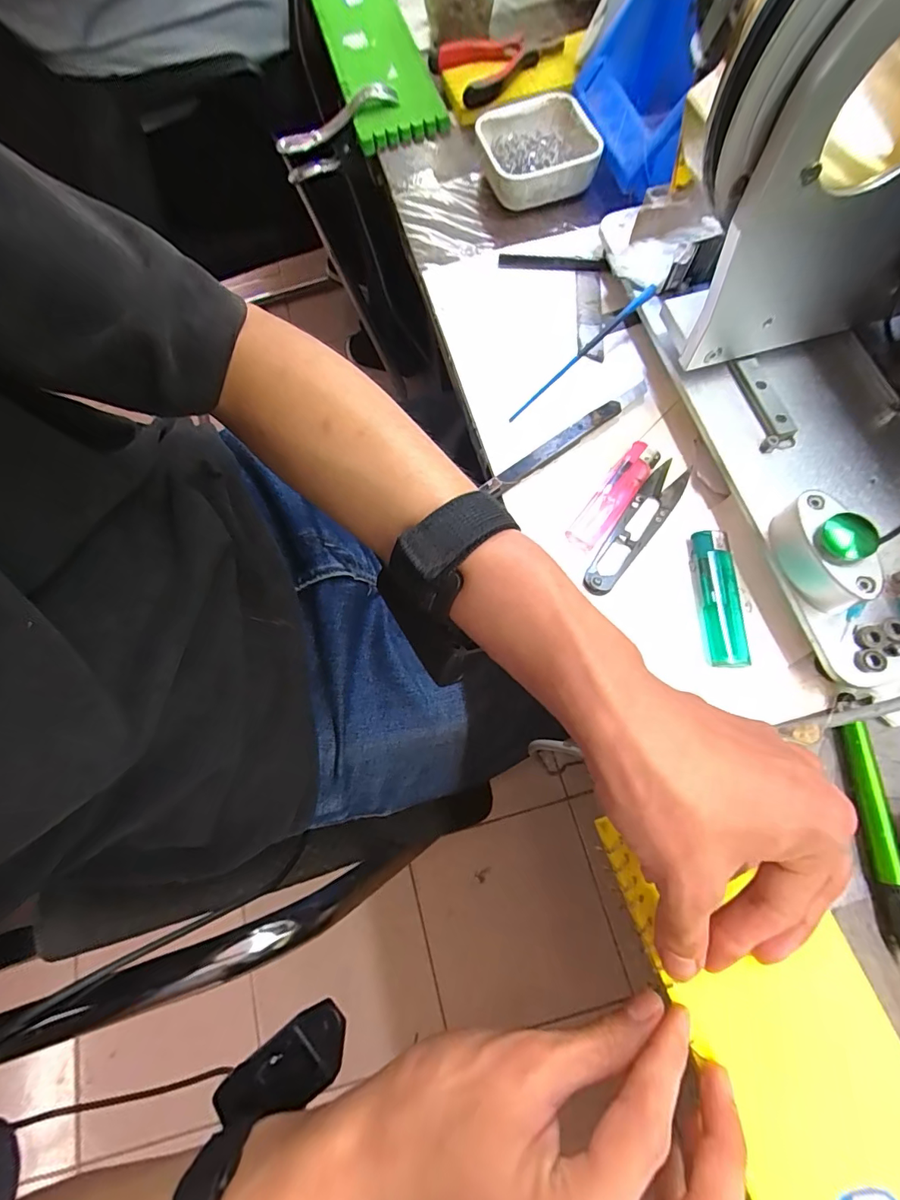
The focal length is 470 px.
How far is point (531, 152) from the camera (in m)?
0.36
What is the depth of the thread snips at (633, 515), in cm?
28.4
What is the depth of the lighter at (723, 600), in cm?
26.1
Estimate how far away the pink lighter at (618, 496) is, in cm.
28.5
